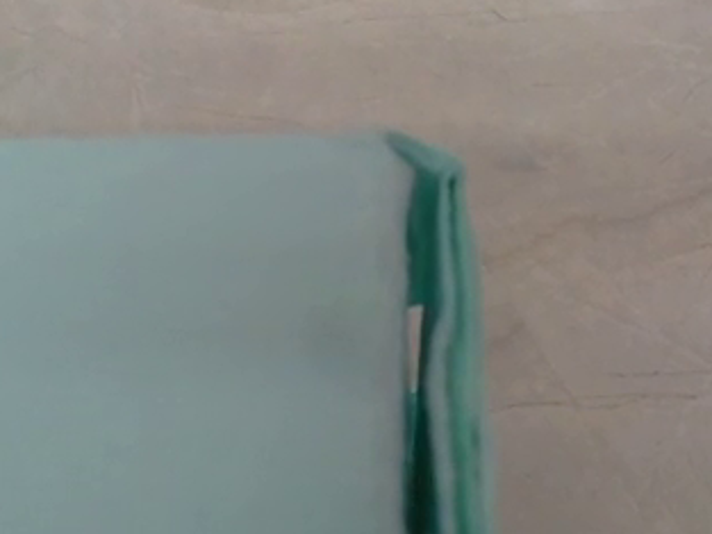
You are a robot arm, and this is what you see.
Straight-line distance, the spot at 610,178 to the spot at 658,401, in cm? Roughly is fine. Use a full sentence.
The vector from the spot at 610,178 to the spot at 658,401 has a length of 7 cm.
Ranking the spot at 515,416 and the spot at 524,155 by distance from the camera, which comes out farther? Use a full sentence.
Between the spot at 515,416 and the spot at 524,155, the one lying at greater depth is the spot at 524,155.
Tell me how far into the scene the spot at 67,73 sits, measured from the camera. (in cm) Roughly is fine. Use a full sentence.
The spot at 67,73 sits 30 cm from the camera.
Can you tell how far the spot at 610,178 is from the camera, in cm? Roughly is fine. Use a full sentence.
Looking through the camera, the spot at 610,178 is about 25 cm away.
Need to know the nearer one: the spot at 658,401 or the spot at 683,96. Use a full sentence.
Of the spot at 658,401 and the spot at 683,96, the lower depth value goes to the spot at 658,401.
